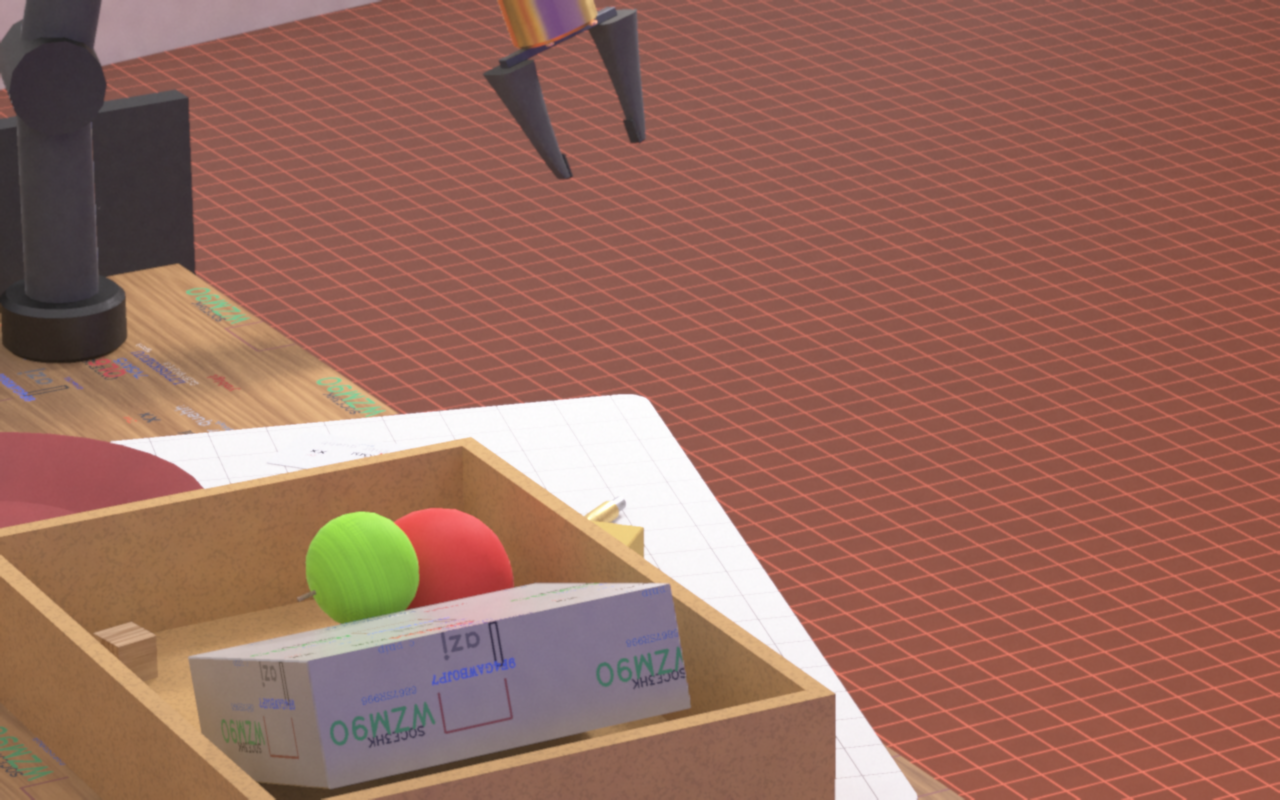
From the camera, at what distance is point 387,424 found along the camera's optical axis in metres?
3.20

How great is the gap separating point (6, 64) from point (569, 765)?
854 millimetres

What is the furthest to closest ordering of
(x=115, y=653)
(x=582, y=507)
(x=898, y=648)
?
(x=898, y=648), (x=582, y=507), (x=115, y=653)

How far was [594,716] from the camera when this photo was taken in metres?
2.65

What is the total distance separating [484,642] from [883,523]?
83.65 inches

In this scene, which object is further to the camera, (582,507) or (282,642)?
(582,507)

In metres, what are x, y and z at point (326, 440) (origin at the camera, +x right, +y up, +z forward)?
(-0.183, -0.024, 3.173)

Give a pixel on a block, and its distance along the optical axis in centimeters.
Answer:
[132, 648], 283.1 centimeters

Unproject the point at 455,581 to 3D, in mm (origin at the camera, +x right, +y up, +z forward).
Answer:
(-96, -94, 2812)

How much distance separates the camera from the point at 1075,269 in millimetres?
5351

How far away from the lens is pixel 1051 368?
508.9cm

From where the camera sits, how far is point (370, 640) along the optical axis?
2635 millimetres

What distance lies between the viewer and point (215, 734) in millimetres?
2707

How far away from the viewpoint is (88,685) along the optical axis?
2700 millimetres

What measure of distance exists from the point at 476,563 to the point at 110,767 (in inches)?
9.40

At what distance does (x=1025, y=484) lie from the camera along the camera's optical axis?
4813mm

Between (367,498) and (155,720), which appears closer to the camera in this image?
(155,720)

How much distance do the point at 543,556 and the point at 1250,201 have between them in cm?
275.3
